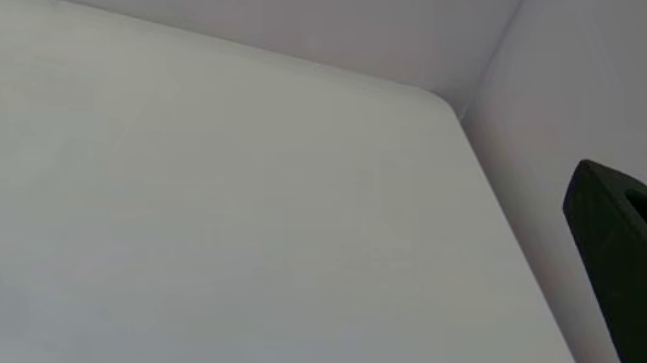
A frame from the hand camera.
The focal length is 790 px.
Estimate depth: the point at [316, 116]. The camera is 24.5in from the point at [316, 116].
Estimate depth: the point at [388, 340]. The camera is 16.5in from the point at [388, 340].
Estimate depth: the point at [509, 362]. The camera is 17.4in from the point at [509, 362].
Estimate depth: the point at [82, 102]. The camera is 20.3in from the point at [82, 102].
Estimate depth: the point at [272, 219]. The camera is 18.8in from the point at [272, 219].
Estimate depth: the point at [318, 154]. The camera is 22.5in from the point at [318, 154].
